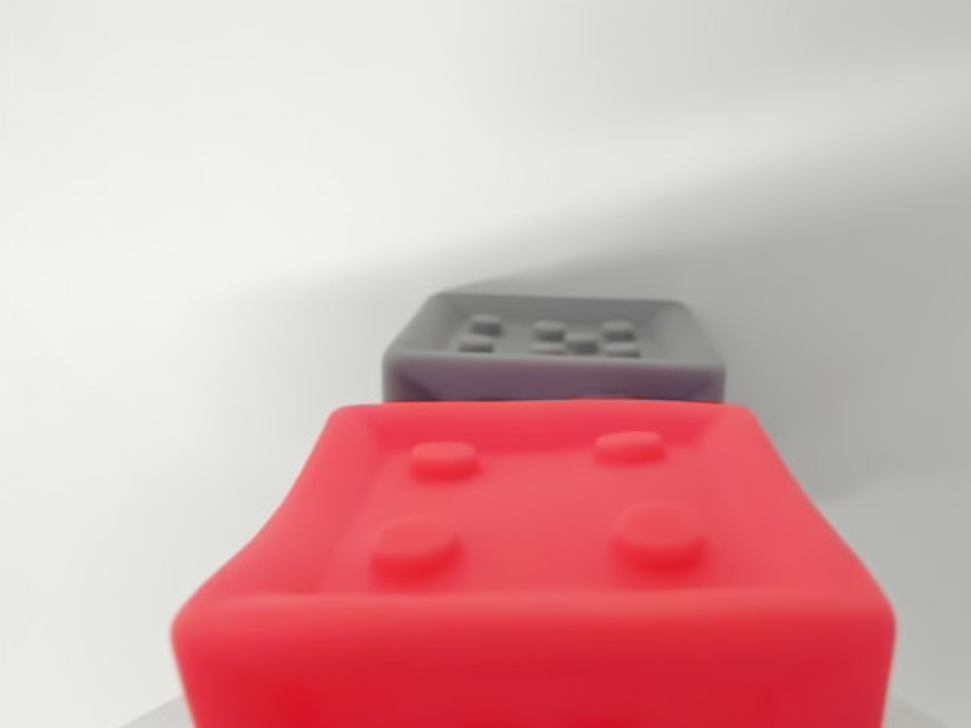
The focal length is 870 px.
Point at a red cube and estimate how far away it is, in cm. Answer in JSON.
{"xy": [525, 608], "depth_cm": 6.8}
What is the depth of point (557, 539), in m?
0.077
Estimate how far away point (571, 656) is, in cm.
6.8
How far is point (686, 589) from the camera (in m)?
0.070
